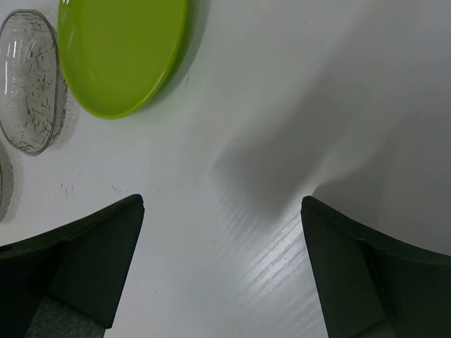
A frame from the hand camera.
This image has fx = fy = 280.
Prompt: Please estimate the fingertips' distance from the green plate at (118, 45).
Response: 16.4 cm.

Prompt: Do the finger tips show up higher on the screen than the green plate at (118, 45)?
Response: No.

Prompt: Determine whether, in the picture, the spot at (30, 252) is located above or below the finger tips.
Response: Below.

